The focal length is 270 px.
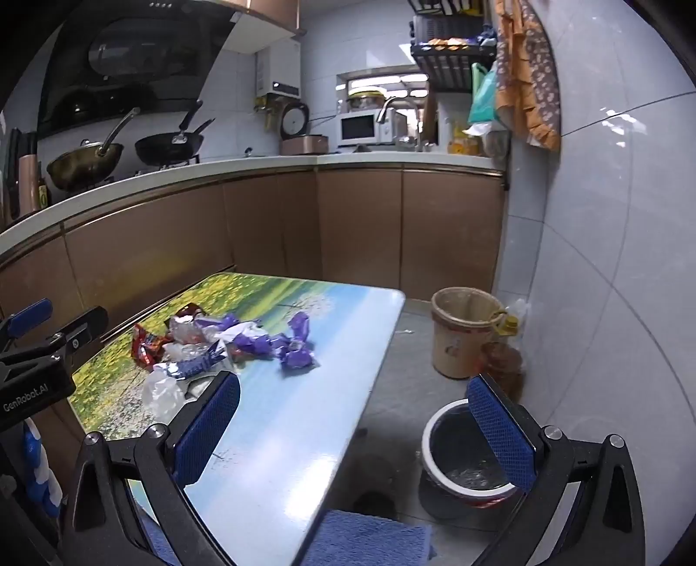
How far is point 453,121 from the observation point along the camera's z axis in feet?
4.23

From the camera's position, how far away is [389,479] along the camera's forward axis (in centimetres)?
58.8

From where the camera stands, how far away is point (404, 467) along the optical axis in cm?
64.7

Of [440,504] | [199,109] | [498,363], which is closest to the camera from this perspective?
[440,504]

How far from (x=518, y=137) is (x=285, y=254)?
106.9 centimetres

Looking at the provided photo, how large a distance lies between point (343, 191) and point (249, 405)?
114.9 centimetres

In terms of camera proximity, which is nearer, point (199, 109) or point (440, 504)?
point (440, 504)

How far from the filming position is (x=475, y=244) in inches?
42.99

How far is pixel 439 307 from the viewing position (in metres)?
0.97

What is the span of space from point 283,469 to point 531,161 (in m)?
1.05

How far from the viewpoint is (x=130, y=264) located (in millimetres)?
548

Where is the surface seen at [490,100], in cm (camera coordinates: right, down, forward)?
(45.7, -65.9, 63.7)

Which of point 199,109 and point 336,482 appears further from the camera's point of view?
point 199,109

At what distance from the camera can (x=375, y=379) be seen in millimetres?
367

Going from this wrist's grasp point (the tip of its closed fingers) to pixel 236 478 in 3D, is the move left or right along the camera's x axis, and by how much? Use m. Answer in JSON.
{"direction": "left", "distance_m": 0.129}

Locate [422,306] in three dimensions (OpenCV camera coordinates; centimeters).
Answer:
(34.5, 4.7, 134.1)

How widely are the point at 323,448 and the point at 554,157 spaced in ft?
3.20

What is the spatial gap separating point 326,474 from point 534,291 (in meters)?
0.93

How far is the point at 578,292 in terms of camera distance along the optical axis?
0.43 metres

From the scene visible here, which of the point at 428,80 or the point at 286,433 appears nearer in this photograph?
the point at 286,433

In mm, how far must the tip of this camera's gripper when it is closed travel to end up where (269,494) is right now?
205

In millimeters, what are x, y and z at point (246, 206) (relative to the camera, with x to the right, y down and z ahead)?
(-407, -344, 922)

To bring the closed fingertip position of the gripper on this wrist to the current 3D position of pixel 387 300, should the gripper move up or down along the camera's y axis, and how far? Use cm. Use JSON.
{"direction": "up", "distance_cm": 2.9}

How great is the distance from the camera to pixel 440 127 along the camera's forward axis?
1348mm

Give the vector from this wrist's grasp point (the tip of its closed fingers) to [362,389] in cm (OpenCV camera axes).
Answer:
(0.9, 8.9, 22.0)

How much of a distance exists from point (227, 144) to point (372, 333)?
151.3cm

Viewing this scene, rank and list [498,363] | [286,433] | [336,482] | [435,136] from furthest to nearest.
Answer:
[435,136] > [498,363] > [286,433] > [336,482]
